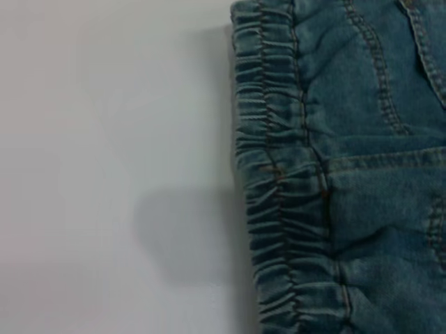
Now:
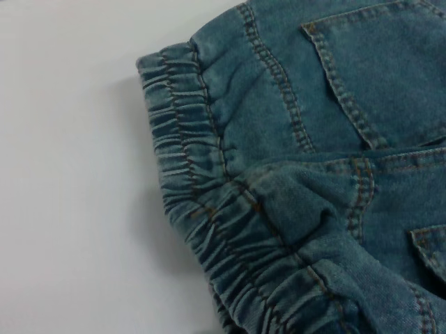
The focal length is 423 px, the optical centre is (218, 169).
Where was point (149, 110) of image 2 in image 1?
[236, 55]
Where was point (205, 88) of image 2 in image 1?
[295, 41]
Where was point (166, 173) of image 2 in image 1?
[243, 117]
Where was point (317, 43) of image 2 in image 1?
[412, 17]
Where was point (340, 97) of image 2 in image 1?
[429, 73]
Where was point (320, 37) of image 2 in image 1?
[415, 12]
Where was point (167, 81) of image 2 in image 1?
[259, 29]
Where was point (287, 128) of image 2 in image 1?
[374, 94]
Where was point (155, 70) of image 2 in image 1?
[250, 15]
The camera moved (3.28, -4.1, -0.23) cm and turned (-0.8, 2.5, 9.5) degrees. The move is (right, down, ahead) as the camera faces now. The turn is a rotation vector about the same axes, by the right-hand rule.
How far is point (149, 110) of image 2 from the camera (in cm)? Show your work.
Match in image 1: (236, 55)
Lens distortion: small
Without the rotation = (236, 55) rotated by (0.8, -2.5, -9.5) degrees = (198, 49)
Shift in y = 49 - 110 = -61 px
Pixels from centre = 49 - 169 = -120 px
Depth = (focal length * move down - pixels from centre * move ahead) / shift = (423 * (-4.1) - (-120) * (-0.23)) / (-61) = (-1734.3 - 27.6) / (-61) = -1761.9 / (-61) = 28.9 cm
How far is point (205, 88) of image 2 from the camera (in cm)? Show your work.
Match in image 1: (295, 41)
Lens distortion: small
Without the rotation = (295, 41) rotated by (0.8, -2.5, -9.5) degrees = (254, 26)
Shift in y = 26 - 88 = -62 px
Pixels from centre = 26 - 169 = -143 px
Depth = (focal length * move down - pixels from centre * move ahead) / shift = (423 * (-4.1) - (-143) * (-0.23)) / (-62) = (-1734.3 - 32.89) / (-62) = -1767.19 / (-62) = 28.5 cm
